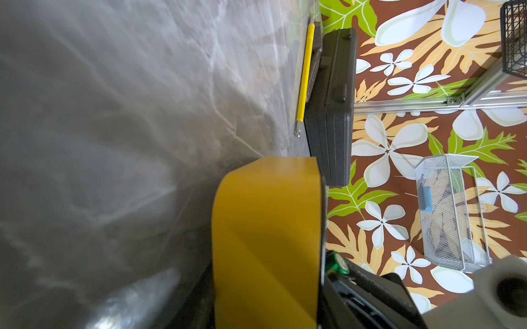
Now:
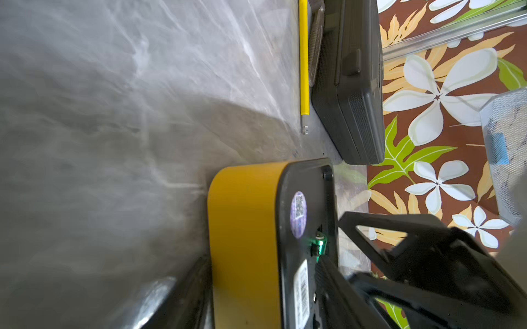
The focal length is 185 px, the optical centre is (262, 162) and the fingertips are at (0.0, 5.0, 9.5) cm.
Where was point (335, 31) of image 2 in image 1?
[328, 69]
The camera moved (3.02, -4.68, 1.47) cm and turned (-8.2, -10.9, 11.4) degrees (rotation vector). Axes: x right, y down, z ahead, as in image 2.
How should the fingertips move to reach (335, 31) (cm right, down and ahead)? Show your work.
Match in image 1: (328, 69)
Lens distortion: small
With the camera's turn undone = (328, 69) rotated by (8.2, 10.9, -11.4) degrees = (353, 5)
Shift in y = 5 − 31 = -26 px
Pixels from centre = 5 − 162 = -157 px
Depth = (focal length × move down − pixels from centre × move ahead) ÷ shift = (185 × (-4.68) − (-157) × 1.47) ÷ (-26) = (-865.8 − (-230.79)) ÷ (-26) = -635.01 ÷ (-26) = 24.4 cm
Right of the camera ≈ 9.7 cm
Down from the camera ≈ -16.2 cm
From the fingertips = (right, down, depth) − fingertips = (9.7, -16.2, 24.4) − (0.0, 5.0, 9.5) = (9.7, -21.2, 14.9) cm
Between the fingers? no
